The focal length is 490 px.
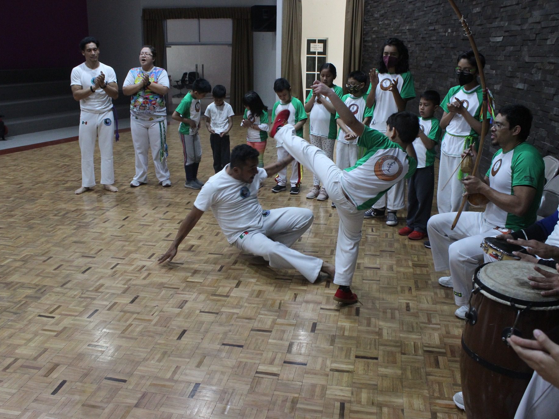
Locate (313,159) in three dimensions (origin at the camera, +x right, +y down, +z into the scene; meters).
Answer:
(0.22, -0.33, 3.21)

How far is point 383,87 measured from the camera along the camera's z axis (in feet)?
15.2

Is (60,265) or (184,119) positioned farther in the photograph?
(184,119)

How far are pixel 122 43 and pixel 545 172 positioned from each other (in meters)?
11.8

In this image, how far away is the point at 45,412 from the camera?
85.4 inches

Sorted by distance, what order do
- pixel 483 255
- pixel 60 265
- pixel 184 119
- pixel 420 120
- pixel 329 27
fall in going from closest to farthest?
pixel 483 255 < pixel 60 265 < pixel 420 120 < pixel 184 119 < pixel 329 27

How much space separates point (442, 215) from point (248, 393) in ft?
5.77

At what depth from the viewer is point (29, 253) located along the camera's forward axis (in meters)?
3.84

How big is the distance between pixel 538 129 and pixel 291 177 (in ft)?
8.30

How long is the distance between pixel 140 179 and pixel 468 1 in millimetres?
4749

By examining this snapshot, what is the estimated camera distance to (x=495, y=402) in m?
1.95

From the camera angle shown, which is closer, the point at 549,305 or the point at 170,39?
the point at 549,305

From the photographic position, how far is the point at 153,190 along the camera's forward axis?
5624mm

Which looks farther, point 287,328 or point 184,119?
point 184,119

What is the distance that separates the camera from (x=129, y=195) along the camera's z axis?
5.42 m

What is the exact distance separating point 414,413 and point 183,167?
5135 mm

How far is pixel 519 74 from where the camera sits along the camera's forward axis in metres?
4.91

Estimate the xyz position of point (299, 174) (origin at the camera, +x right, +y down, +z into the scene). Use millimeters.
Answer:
(219, -390, 5507)

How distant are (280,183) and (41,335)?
3378mm

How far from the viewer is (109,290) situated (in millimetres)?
3287

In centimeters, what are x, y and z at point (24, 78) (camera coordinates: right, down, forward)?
(-575, -296, 1097)

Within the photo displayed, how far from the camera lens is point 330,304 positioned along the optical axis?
318 centimetres

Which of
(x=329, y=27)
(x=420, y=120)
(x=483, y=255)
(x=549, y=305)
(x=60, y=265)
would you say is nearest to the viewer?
(x=549, y=305)
